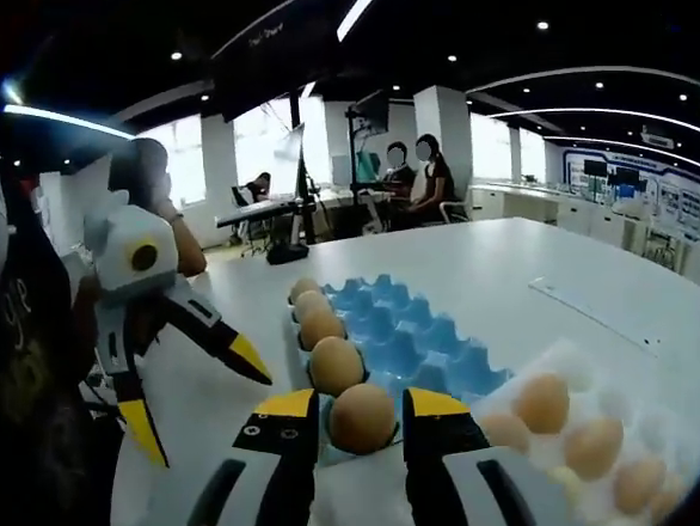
The camera is separated from the end egg at (362, 419) by 121 mm.
As the crow flies, the point at (183, 316) to the blue egg tray at (416, 335) is 205 mm.
The distance of the end egg at (362, 419) from the point at (366, 108) is about 1959 mm.
Going straight from the point at (491, 163) to the point at (545, 328) covers 5839 mm.
The depth at the point at (246, 367) is 184 mm.
